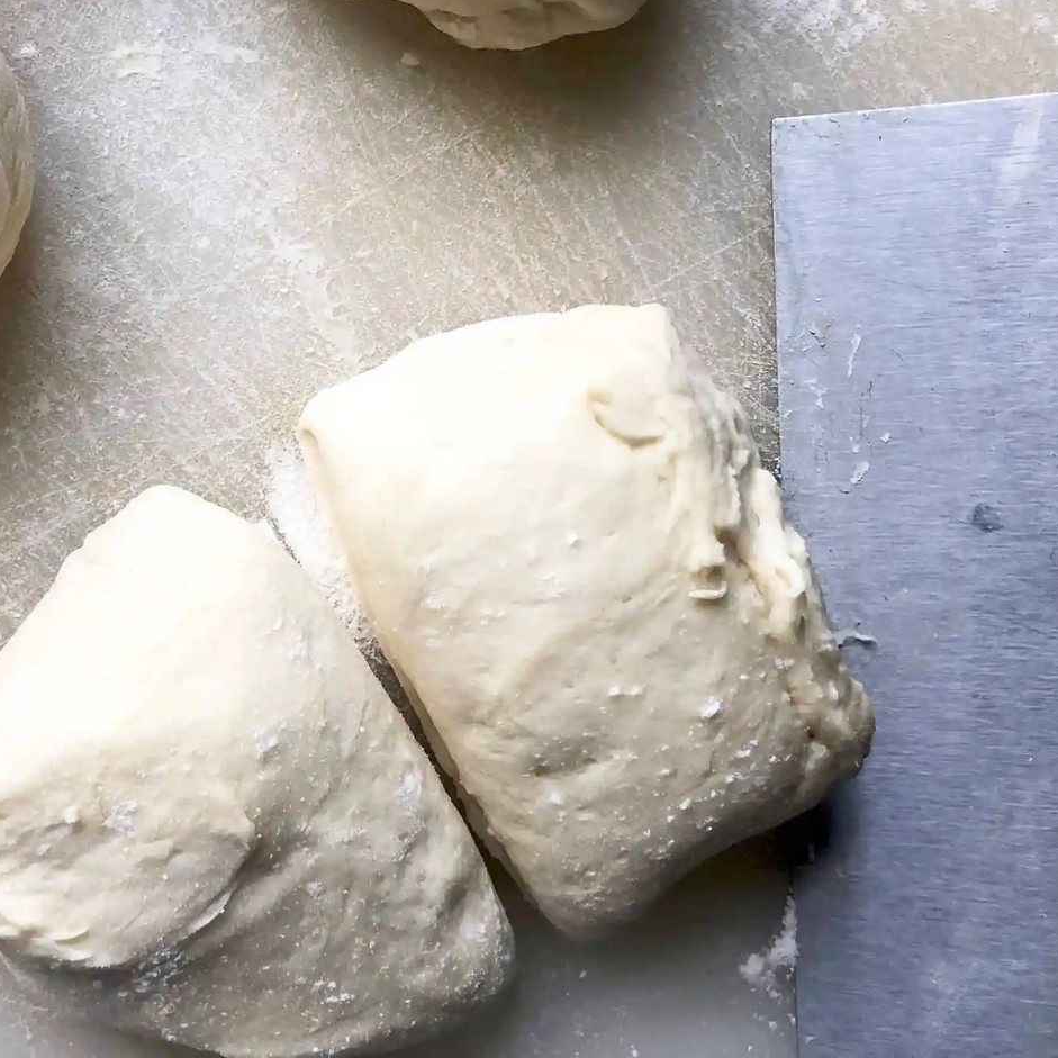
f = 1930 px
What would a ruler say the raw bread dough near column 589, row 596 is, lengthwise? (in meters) 0.086 metres
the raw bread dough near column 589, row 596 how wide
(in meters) 0.061 metres
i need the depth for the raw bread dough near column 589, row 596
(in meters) 0.280 metres
